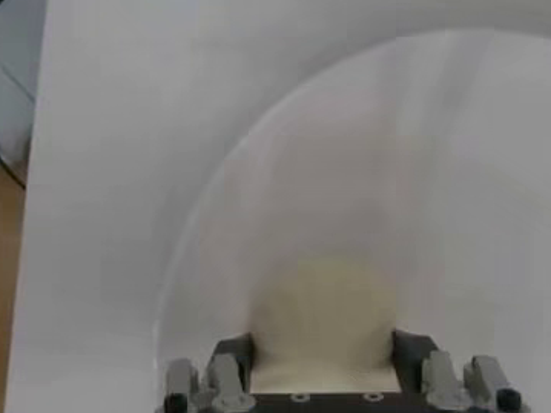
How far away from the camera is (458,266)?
252mm

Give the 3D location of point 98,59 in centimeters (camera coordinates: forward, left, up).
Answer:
(24.9, 8.4, 7.0)

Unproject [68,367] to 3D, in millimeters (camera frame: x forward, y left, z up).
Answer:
(243, 99, -77)

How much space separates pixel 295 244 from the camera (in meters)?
0.245

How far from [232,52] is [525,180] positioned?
6.32 inches

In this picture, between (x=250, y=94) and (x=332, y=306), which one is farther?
(x=250, y=94)

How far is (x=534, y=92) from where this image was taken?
0.795 feet

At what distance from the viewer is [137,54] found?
0.820ft

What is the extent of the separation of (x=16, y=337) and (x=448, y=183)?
0.730 ft

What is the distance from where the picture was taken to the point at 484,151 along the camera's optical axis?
24.9 centimetres

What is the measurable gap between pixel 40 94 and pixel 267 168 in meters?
0.113

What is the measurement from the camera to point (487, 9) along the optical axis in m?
0.261

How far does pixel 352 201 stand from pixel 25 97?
662mm

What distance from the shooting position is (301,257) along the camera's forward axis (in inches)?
9.68

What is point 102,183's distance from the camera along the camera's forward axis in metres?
0.247

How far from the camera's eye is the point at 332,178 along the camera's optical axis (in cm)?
24.3

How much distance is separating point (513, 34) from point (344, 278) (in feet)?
0.459

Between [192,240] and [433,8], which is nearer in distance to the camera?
[192,240]

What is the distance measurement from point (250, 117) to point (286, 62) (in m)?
0.033

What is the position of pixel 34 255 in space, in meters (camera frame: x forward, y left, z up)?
(0.245, 0.114, -0.024)

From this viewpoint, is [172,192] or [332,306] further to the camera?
[172,192]
